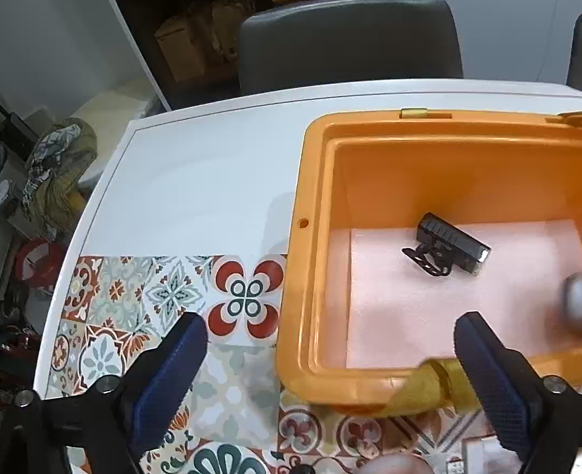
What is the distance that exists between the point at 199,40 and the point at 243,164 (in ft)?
2.576

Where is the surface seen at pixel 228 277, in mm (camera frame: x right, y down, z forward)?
(-68, 43, 359)

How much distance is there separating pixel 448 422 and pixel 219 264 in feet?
0.931

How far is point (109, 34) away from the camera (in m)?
1.096

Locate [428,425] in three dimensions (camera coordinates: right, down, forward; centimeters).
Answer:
(11.2, 16.4, 23.6)

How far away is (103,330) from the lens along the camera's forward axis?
364 mm

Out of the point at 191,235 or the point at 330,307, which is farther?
the point at 191,235

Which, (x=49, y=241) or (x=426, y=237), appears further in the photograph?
(x=49, y=241)

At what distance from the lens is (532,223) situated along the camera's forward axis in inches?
11.14

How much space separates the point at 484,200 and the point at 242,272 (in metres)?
0.256

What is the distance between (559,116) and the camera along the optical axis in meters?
0.188

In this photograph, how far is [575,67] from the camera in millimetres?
358

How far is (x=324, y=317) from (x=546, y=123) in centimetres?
21.8

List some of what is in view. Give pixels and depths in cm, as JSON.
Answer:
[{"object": "white packet", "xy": [476, 459], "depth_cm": 20.6}, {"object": "orange bin", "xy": [299, 236], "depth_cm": 19.0}, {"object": "black bike light", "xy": [449, 249], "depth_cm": 27.4}]

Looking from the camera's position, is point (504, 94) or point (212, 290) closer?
point (212, 290)

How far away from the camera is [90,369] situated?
1.113ft

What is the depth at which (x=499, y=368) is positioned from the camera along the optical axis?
7.3 centimetres

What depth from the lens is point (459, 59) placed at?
0.460m
